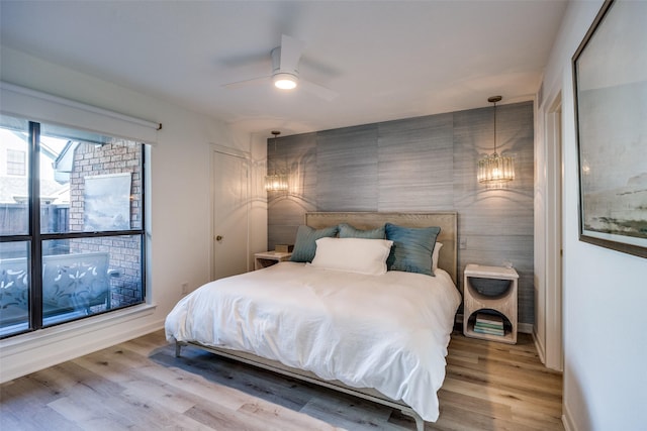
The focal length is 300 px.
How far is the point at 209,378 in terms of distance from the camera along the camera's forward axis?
2.31 metres

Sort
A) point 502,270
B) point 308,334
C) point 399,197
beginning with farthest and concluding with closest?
point 399,197
point 502,270
point 308,334

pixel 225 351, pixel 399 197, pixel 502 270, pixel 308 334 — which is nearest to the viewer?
pixel 308 334

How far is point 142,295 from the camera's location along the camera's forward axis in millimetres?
3270

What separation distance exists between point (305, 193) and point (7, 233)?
3.10 m

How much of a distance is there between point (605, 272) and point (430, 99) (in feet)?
7.94

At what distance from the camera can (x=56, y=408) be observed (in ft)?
6.38

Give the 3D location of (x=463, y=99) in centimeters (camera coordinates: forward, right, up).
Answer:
(317, 147, 122)

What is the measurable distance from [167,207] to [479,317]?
3572mm

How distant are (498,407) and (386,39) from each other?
8.42 feet

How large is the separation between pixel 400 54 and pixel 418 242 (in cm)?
180

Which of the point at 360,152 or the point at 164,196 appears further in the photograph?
the point at 360,152

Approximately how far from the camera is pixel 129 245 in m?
3.16

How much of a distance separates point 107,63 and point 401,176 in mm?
3147

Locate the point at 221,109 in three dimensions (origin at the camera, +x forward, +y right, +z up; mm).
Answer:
(3553, -1193, 1246)

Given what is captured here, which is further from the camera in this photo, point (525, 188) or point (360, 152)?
point (360, 152)

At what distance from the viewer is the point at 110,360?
2.57 metres

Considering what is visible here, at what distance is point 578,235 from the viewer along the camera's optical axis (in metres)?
1.56

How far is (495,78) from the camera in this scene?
8.86ft

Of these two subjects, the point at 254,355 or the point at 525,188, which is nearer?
the point at 254,355

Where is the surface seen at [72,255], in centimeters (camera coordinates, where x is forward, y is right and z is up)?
(273, -226, -36)

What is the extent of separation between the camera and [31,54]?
2346mm

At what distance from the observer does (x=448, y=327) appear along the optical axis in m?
2.49
